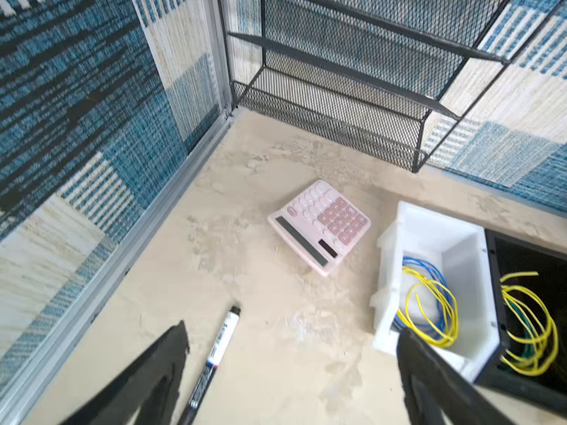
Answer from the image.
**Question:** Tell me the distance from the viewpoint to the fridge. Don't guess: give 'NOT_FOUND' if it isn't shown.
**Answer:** NOT_FOUND

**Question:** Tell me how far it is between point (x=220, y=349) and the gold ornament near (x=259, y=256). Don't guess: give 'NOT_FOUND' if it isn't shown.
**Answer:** NOT_FOUND

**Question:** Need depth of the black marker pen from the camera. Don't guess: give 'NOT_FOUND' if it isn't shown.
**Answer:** approx. 29.6 cm

